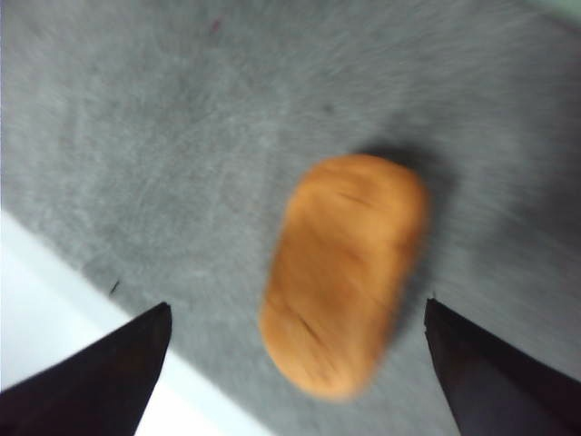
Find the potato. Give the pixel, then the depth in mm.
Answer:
(345,272), 130 mm
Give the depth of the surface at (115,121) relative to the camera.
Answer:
The depth is 203 mm.
